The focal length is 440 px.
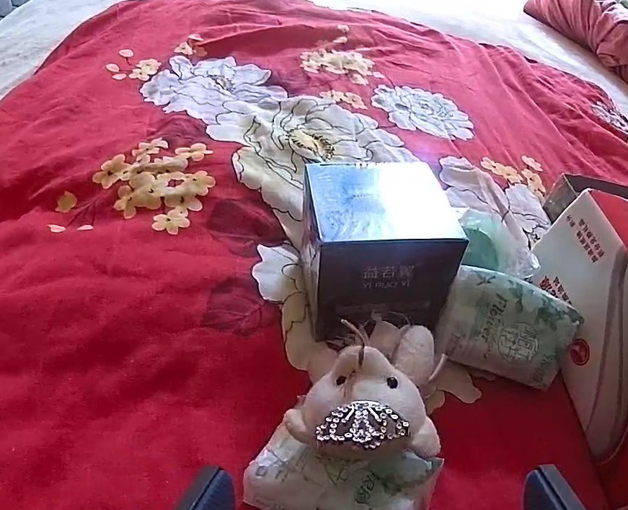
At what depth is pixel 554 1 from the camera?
94.2 cm

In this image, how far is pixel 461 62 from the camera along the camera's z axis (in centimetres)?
56.7

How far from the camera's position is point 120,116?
1.167 ft

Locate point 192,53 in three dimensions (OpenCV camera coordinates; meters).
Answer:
(-0.143, -0.236, 0.461)

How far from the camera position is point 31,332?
206 mm

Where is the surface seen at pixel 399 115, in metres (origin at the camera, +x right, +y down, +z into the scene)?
(0.079, -0.141, 0.419)

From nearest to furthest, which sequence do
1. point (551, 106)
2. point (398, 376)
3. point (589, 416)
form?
point (398, 376) → point (589, 416) → point (551, 106)

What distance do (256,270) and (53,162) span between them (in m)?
0.193

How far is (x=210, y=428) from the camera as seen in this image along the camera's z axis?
0.197 meters

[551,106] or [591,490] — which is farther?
[551,106]

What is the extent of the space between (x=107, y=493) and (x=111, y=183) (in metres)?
0.211

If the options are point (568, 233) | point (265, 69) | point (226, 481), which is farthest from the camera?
point (265, 69)

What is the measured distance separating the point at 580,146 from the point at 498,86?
0.136m

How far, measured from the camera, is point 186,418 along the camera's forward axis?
0.653ft

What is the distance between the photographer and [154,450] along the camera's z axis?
7.20 inches

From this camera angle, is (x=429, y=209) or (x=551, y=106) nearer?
(x=429, y=209)

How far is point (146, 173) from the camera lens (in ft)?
0.995

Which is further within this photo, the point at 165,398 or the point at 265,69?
the point at 265,69

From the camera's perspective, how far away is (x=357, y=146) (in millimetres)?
369

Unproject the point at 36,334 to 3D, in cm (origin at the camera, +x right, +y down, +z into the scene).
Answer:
(-15.3, 3.3, 20.6)

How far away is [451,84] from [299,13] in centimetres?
23.1

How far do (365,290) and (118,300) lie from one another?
0.135 meters

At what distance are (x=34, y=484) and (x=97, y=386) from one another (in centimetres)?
6.0
